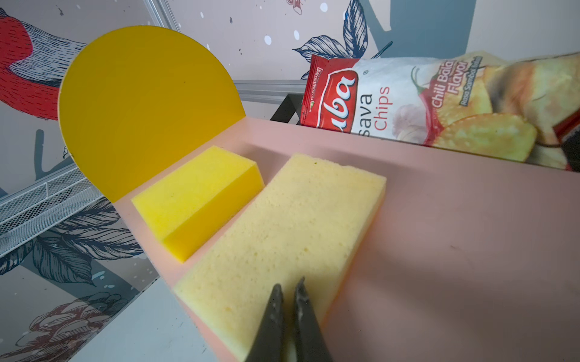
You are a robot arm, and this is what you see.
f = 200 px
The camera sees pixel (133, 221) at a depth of 19 centimetres.
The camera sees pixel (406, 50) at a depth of 27 centimetres.
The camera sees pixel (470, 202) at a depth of 13 centimetres.
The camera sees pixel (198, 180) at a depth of 17 centimetres.
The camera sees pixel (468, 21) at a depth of 22 centimetres.
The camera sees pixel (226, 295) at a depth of 10 centimetres.
